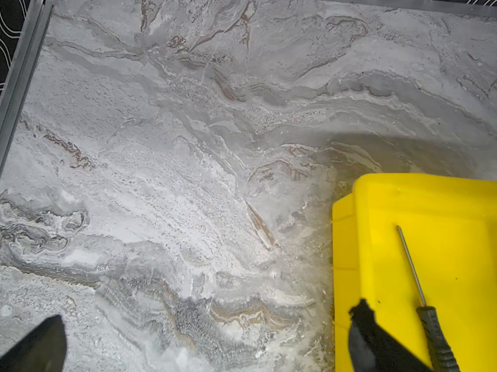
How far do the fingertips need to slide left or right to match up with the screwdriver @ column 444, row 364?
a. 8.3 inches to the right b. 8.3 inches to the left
a

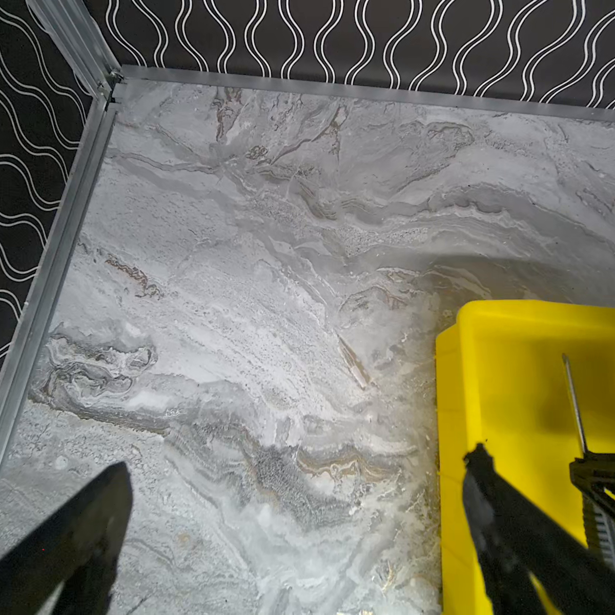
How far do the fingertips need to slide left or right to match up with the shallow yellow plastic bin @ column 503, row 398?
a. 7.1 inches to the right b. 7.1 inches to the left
a

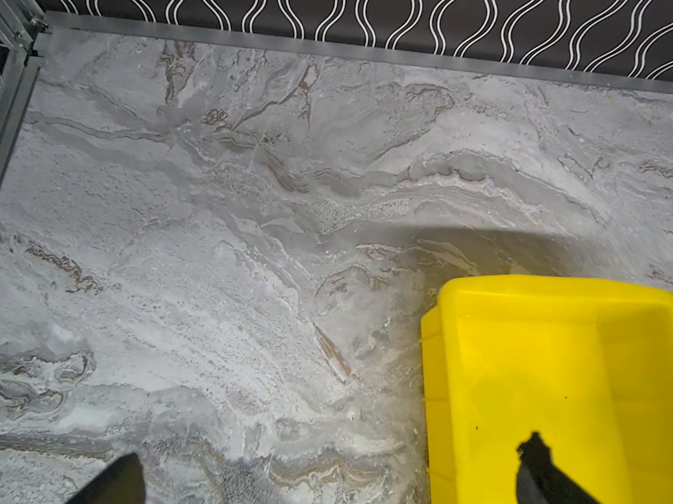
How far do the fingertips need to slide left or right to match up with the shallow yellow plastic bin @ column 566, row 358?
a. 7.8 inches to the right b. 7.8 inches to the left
a

